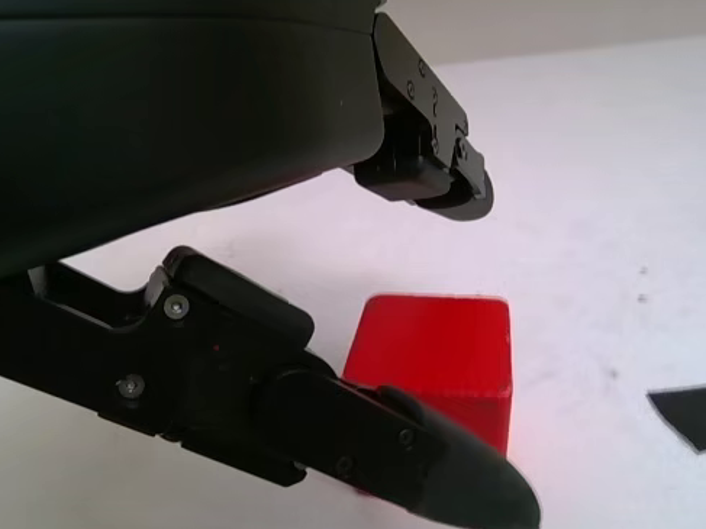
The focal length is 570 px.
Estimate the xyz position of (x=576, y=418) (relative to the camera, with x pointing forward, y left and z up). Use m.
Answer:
(0.224, -0.088, -0.060)

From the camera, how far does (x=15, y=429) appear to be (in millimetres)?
238

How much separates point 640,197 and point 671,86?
159 millimetres

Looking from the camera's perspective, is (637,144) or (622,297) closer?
(622,297)

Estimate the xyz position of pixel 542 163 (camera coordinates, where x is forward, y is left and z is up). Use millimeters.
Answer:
(368, -121, 65)

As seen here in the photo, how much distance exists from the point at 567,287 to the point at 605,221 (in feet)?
0.205

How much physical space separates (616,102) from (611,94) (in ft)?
0.046

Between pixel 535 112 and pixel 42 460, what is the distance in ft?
1.247

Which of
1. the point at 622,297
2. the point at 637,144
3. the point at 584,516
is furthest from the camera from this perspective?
the point at 637,144

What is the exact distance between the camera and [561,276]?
28.8 centimetres

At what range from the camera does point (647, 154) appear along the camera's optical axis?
36.8 cm

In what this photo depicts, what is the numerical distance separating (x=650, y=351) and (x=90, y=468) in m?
0.237

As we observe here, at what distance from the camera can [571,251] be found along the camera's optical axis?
11.85 inches

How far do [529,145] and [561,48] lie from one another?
0.176 m

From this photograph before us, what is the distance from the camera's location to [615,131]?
394mm

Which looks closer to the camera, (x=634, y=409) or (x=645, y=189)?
(x=634, y=409)

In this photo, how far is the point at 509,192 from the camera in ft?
1.136

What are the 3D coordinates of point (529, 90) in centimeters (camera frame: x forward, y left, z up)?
(45.3, -13.9, 13.7)

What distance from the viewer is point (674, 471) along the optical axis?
0.204 meters

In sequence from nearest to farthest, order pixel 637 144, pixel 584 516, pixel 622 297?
pixel 584 516
pixel 622 297
pixel 637 144

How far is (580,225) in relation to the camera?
0.318 m

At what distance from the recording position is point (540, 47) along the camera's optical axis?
0.509m

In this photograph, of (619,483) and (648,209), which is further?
(648,209)
